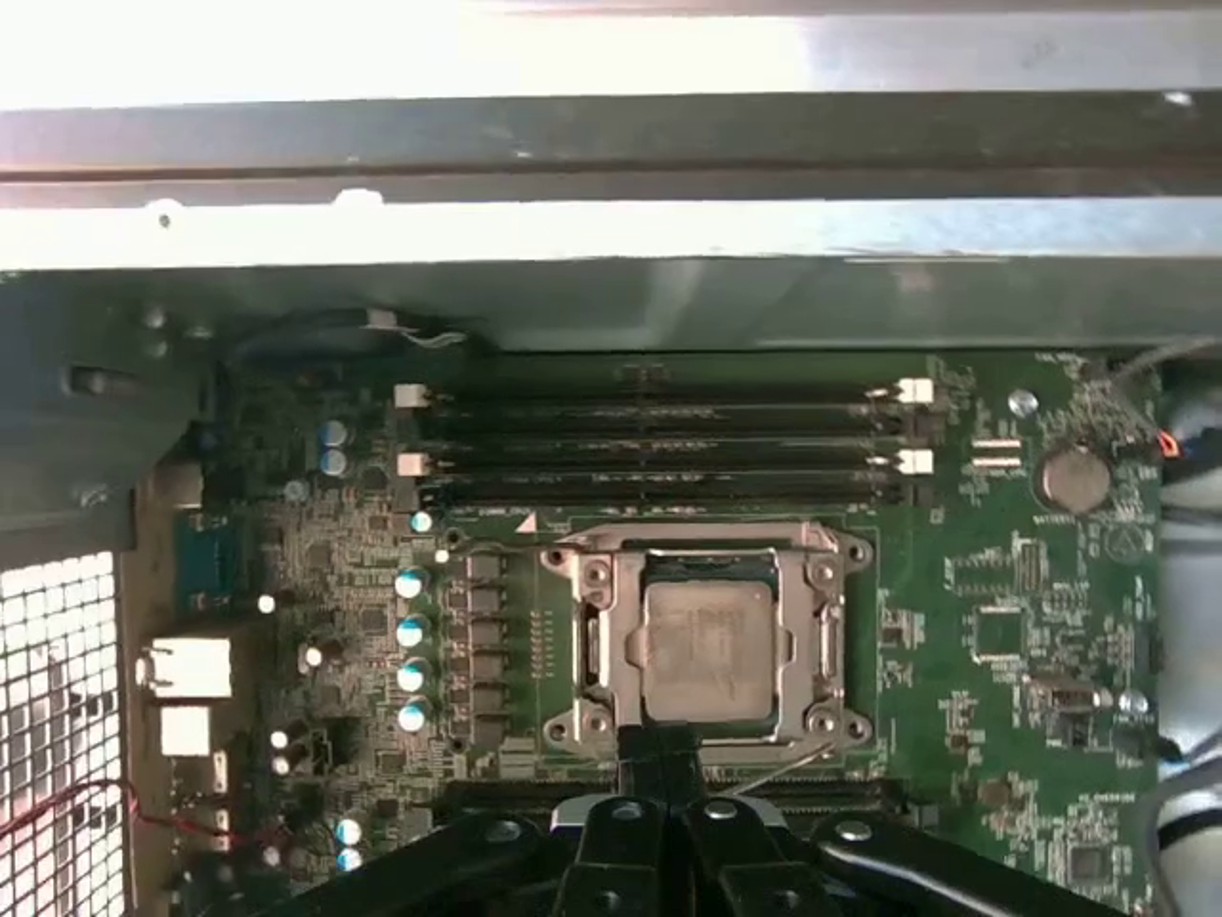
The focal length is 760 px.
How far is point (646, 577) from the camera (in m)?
0.23
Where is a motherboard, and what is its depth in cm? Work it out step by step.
Pixel: (993, 631)
Endpoints: (185, 615), (1155, 633)
Size in the image = sqrt((1155 - 185)**2 + (633 - 615)**2) = 970 px
True size ~ 29.9 cm
Depth = focal length * true size / size in the image = 760 * 29.9 / 970 = 23.4 cm
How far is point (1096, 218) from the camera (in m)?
0.09
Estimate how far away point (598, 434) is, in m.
0.23
